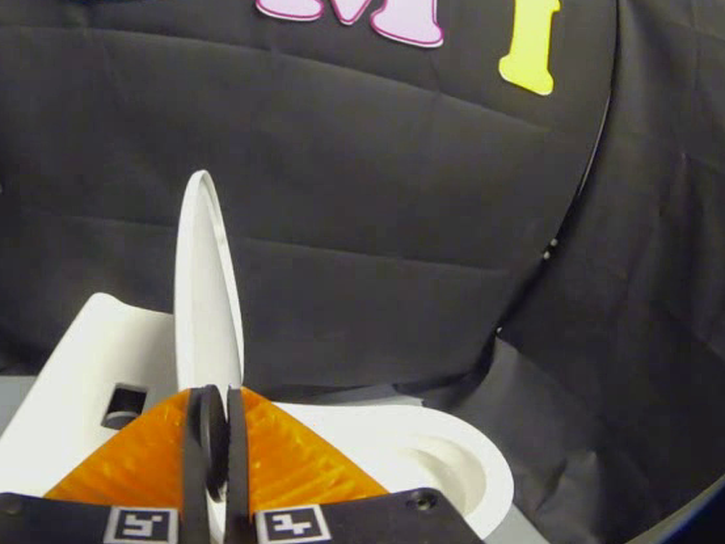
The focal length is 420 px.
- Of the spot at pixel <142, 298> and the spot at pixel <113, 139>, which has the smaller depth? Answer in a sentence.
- The spot at pixel <113, 139> is closer.
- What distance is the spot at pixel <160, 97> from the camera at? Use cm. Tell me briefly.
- Approximately 63 centimetres.
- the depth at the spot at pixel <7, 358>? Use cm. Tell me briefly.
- Close to 85 centimetres.
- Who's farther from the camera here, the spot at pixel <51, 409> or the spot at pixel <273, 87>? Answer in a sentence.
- That's the spot at pixel <273, 87>.
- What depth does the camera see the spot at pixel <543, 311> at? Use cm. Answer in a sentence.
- The depth is 118 centimetres.
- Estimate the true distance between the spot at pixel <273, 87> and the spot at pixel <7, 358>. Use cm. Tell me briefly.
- Looks like 108 centimetres.
